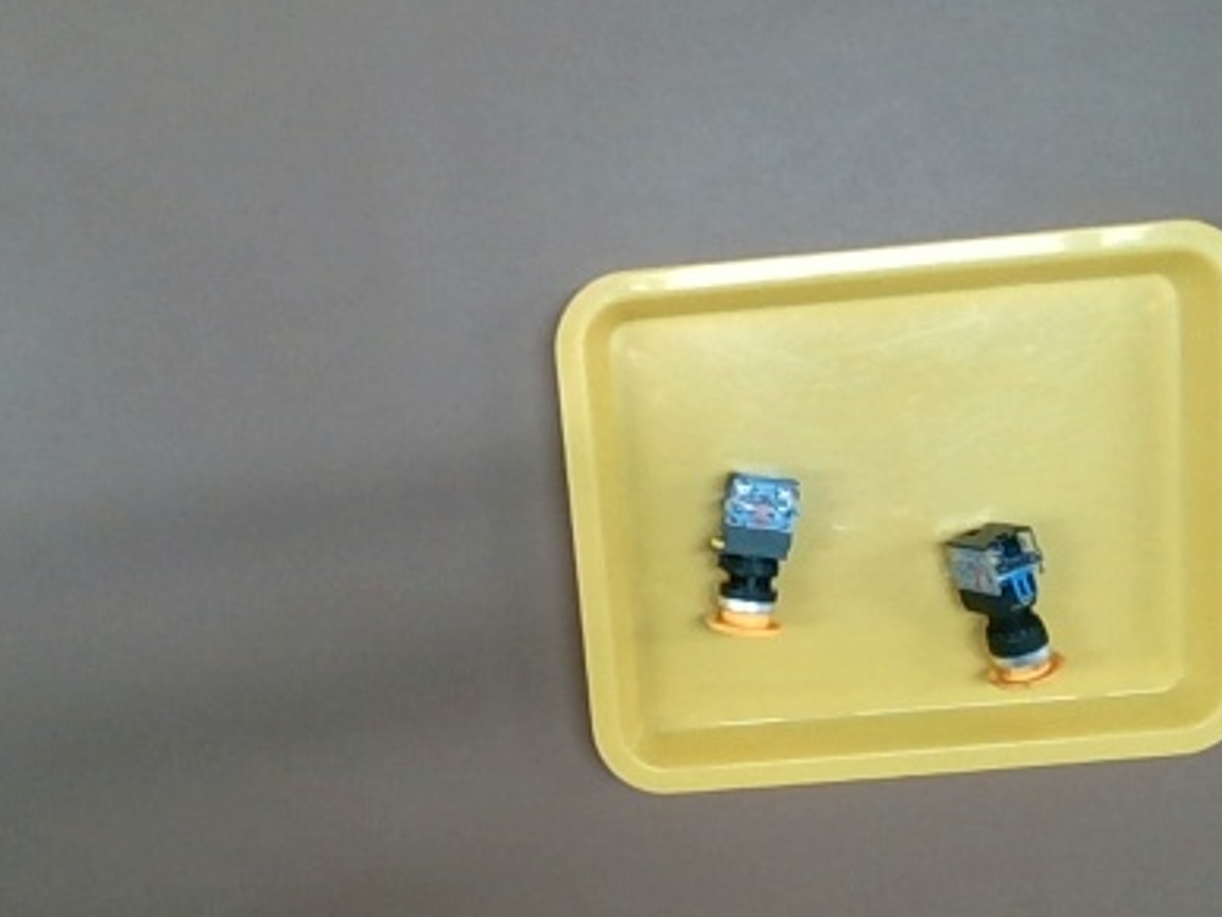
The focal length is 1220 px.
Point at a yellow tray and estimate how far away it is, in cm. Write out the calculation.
Pixel: (1059, 382)
Edges: (898, 248), (943, 769)
Size in pixels = sqrt((943 - 898)^2 + (769 - 248)^2) = 523 px
Real size ≈ 26.0 cm
Distance = focal length * real size / size in pixels = 1220 * 26.0 / 523 = 60.7 cm
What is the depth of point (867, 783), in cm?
64.4
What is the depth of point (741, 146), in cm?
59.4
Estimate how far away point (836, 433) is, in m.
0.62
